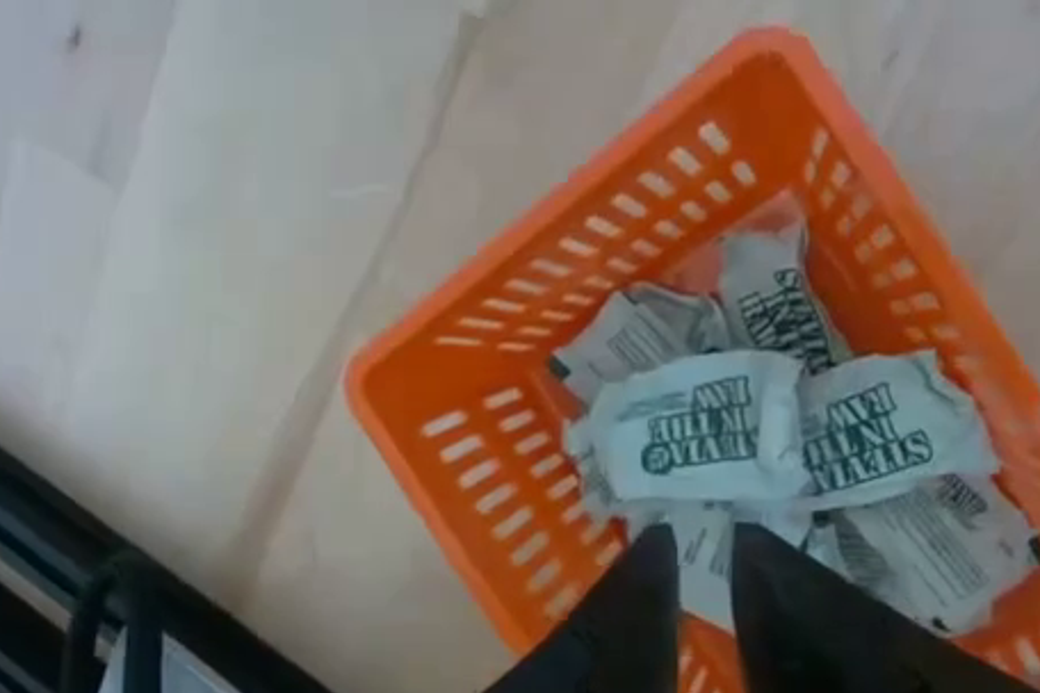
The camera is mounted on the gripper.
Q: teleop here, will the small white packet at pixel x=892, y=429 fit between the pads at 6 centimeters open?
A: Yep
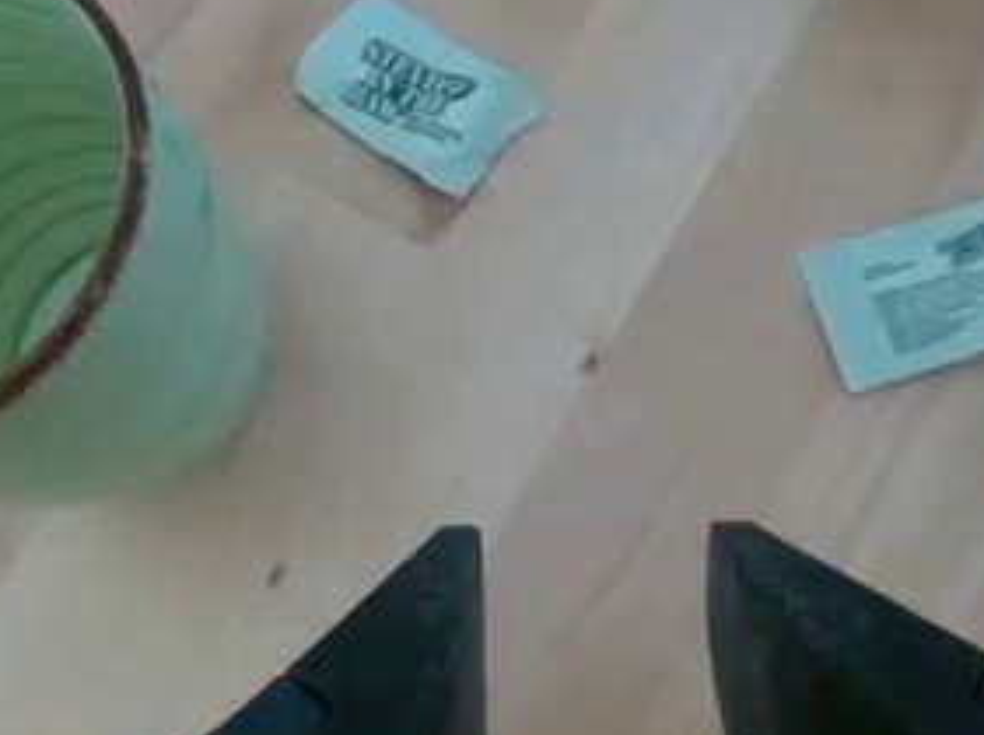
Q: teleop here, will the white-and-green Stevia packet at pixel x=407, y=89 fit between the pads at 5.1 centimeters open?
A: Yep
